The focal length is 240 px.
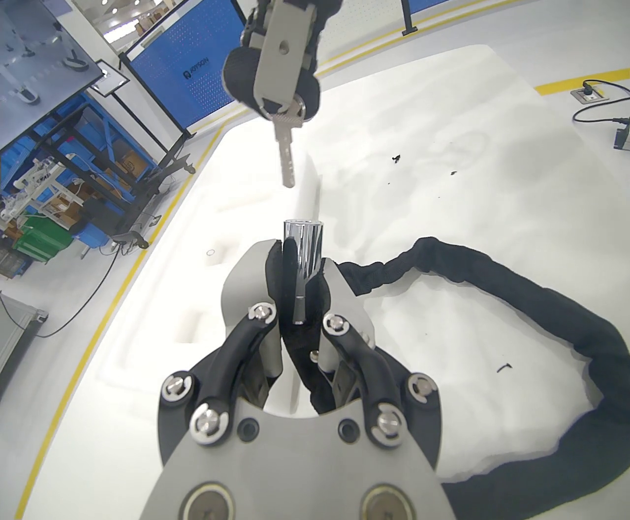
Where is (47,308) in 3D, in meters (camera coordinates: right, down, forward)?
(-2.614, 0.457, 2.239)

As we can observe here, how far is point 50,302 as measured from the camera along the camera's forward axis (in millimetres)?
2285

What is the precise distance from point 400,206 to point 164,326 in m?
0.284

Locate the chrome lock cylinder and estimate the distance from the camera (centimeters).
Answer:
(303, 240), 10.7 centimeters

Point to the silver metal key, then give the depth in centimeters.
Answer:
(285, 153), 13.5 centimeters

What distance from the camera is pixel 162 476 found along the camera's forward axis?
0.050 meters

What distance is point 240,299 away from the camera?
8.9 cm

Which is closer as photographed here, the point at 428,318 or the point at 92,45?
the point at 428,318

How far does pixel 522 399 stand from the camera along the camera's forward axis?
132 millimetres

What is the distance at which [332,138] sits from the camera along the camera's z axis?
15.67 inches

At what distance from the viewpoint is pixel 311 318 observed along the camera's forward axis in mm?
109

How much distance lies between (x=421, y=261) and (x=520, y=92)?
1.004 ft

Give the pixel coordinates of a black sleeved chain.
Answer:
(517, 290)

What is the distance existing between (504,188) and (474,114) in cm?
14.6

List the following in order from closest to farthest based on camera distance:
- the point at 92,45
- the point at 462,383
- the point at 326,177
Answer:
the point at 462,383 < the point at 326,177 < the point at 92,45

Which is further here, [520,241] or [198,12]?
[198,12]

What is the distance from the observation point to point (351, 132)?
0.384 m

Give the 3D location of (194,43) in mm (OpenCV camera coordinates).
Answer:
(-1149, -2376, 2366)

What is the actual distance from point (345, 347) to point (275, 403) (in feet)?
0.440

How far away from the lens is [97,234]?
2.344 m
